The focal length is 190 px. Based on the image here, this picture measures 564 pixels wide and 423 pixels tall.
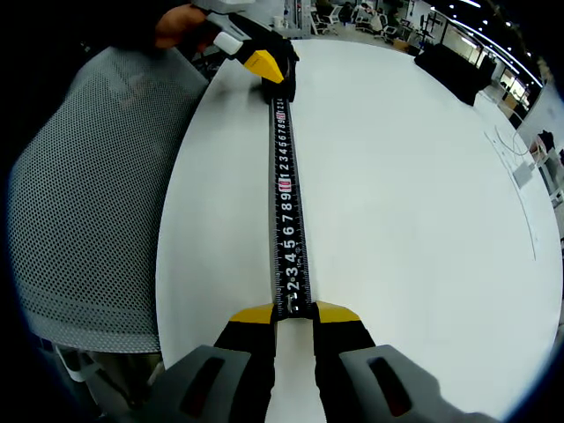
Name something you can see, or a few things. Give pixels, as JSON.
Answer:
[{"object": "grey mesh chair", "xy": [87, 195]}]

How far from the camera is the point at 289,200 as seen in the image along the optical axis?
0.15 m

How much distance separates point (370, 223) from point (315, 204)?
5.0 cm

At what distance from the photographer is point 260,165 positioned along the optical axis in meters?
0.18

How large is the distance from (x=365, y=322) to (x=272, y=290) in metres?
0.07

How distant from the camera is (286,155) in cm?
16.9

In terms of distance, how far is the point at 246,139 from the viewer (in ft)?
0.64

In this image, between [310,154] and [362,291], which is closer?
[362,291]

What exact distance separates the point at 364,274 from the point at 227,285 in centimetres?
10.6

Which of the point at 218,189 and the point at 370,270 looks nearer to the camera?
the point at 370,270

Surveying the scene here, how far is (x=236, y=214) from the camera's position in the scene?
15.8cm

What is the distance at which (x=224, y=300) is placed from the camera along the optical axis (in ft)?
0.43

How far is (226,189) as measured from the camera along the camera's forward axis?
169 mm

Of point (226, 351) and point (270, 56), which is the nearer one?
point (226, 351)

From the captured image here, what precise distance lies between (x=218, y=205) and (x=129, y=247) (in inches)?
4.21

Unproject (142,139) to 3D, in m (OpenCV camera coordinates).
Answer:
(-0.187, -0.098, 0.169)

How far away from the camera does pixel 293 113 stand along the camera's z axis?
20.9 cm

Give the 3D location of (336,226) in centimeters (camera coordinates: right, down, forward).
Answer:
(3.8, 0.8, 14.8)
